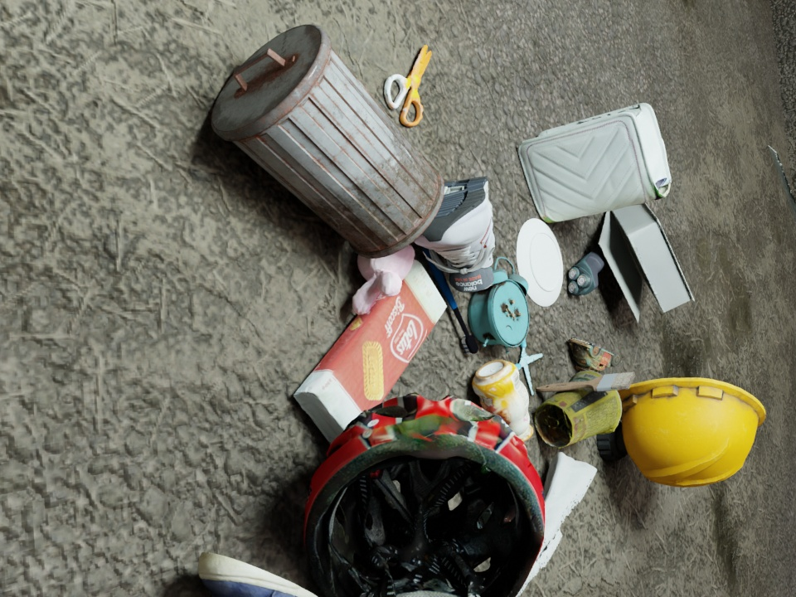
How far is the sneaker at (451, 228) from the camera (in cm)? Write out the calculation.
Edge pixels: (458, 180), (458, 291)
Physical size parallel to the image plane ≈ 12.9 cm
Size in the image = 291 - 180 = 111 px
Focal length ≈ 760 px
Distance = focal length * physical size / size in the image = 760 * 12.9 / 111 = 88.3 cm
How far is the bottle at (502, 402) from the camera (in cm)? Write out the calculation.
Edge pixels: (487, 362), (526, 441)
Physical size parallel to the image plane ≈ 11.4 cm
Size in the image = sqrt((526 - 487)^2 + (441 - 362)^2) = 88 px
Distance = focal length * physical size / size in the image = 760 * 11.4 / 88 = 98.5 cm
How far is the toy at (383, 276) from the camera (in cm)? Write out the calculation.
Edge pixels: (361, 255), (361, 315)
Physical size parallel to the image plane ≈ 6.4 cm
Size in the image = 315 - 255 = 60 px
Distance = focal length * physical size / size in the image = 760 * 6.4 / 60 = 81.1 cm
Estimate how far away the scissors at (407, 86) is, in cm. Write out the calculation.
Edge pixels: (423, 45), (411, 127)
Physical size parallel to the image plane ≈ 10.2 cm
Size in the image = sqrt((423 - 411)^2 + (127 - 45)^2) = 83 px
Distance = focal length * physical size / size in the image = 760 * 10.2 / 83 = 93.4 cm
